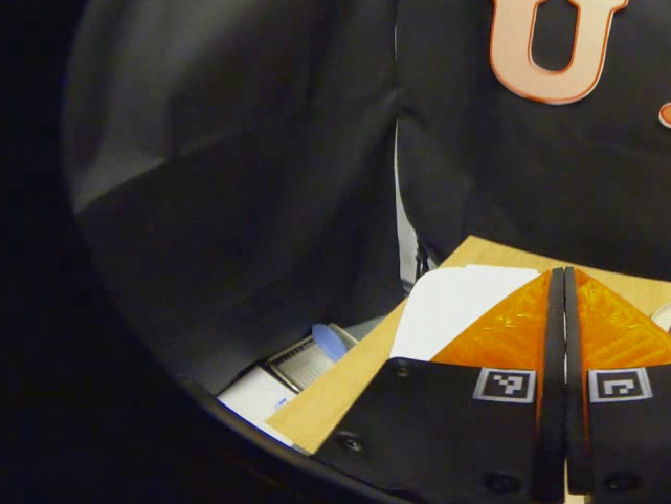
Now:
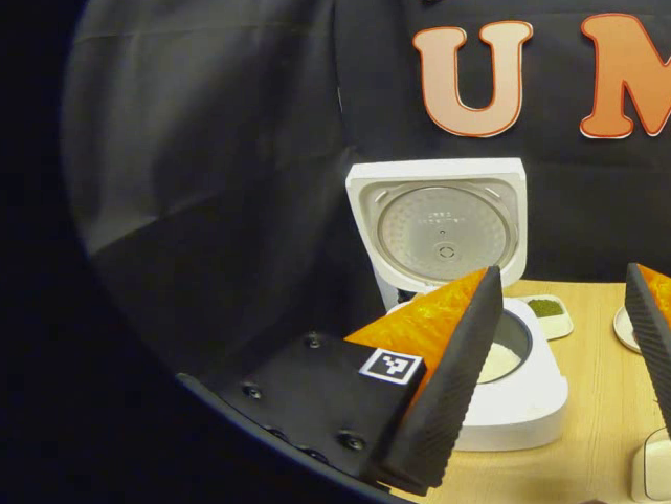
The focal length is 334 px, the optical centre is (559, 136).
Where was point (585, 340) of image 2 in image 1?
hidden
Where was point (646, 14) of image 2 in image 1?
out of view
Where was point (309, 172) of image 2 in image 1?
[348, 113]
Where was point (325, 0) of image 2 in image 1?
out of view
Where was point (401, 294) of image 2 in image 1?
[419, 250]
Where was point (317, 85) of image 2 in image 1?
[373, 23]
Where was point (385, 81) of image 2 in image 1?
[450, 28]
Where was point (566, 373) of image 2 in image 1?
hidden
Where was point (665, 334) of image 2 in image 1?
on the gripper
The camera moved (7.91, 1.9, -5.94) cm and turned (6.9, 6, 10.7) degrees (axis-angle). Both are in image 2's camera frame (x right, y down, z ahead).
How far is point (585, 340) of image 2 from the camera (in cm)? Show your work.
Same point in image 1: hidden, so can't triangulate
Estimated depth ≈ 52.4 cm
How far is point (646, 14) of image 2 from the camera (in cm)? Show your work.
Same point in image 1: out of view, so can't triangulate
Estimated depth ≈ 65.6 cm
